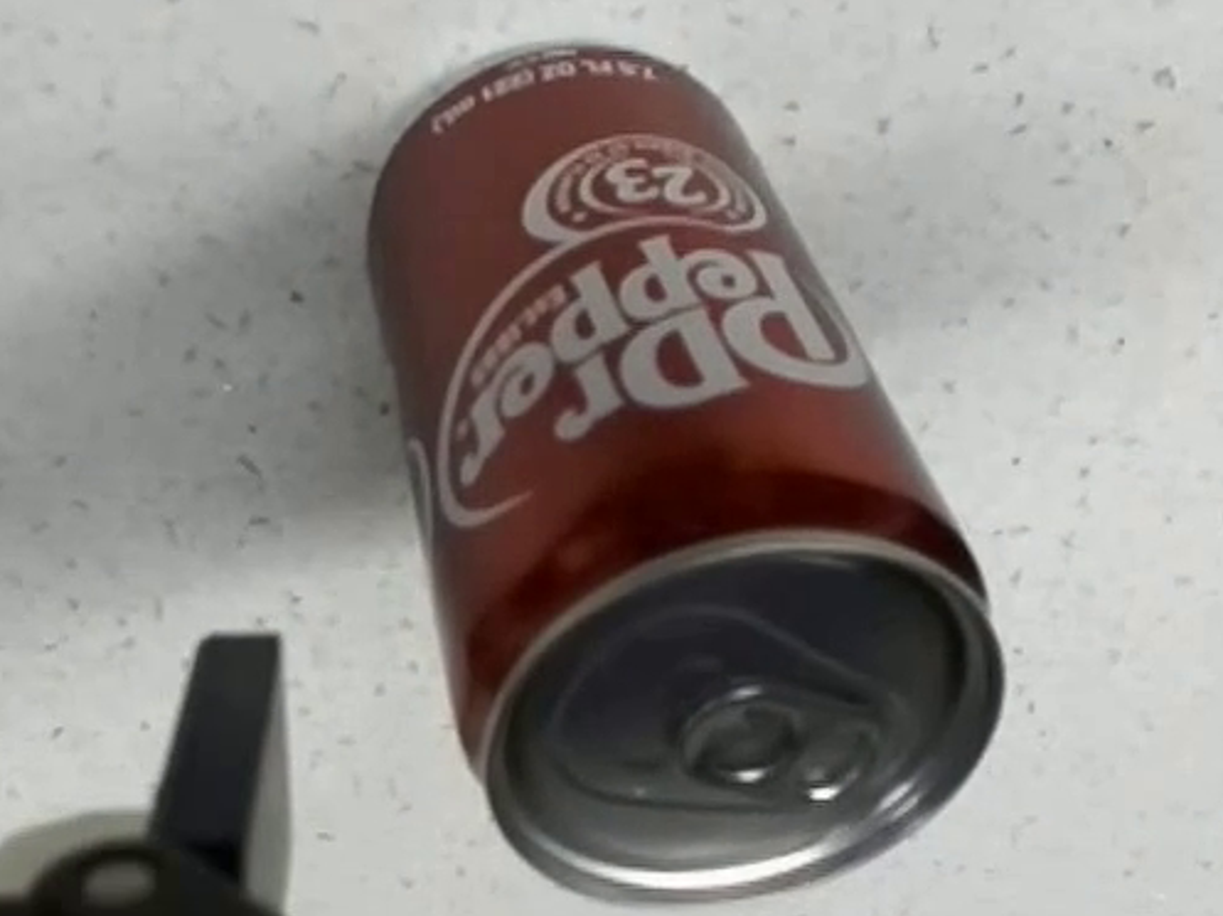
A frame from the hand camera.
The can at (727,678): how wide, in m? 0.051 meters.
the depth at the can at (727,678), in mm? 179 millimeters.
